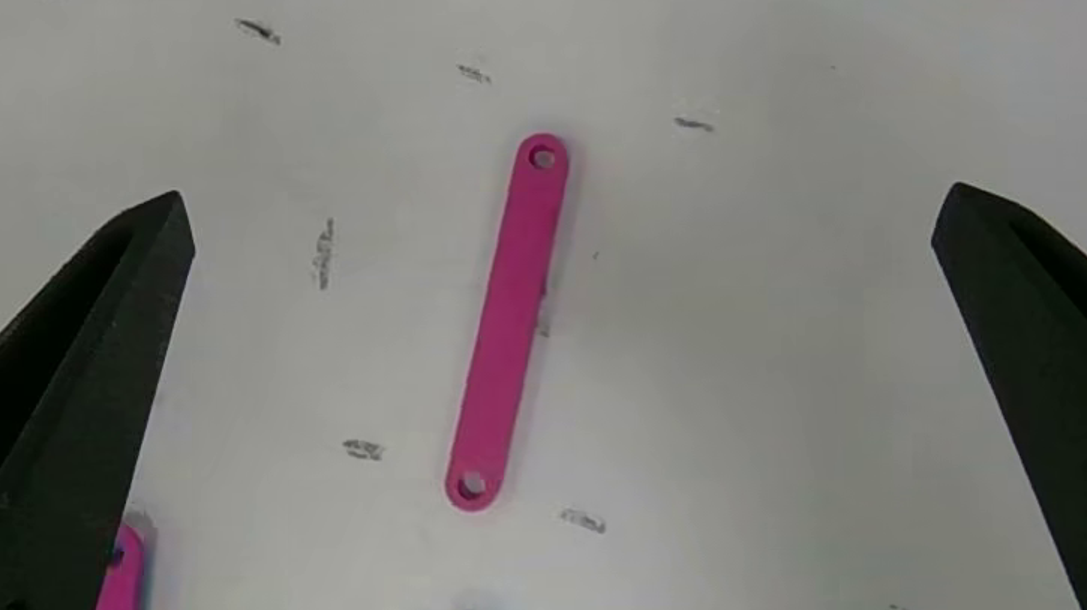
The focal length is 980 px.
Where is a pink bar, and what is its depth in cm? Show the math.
Location: (536, 189)
Opposite edges: (468, 510), (548, 134)
Span in the image = sqrt((548 - 468)**2 + (510 - 134)**2) = 384 px
Physical span ~ 12.9 cm
Depth = focal length * physical span / span in the image = 980 * 12.9 / 384 = 32.9 cm
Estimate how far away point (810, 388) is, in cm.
31.7
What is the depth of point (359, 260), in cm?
34.2
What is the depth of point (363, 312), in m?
0.338
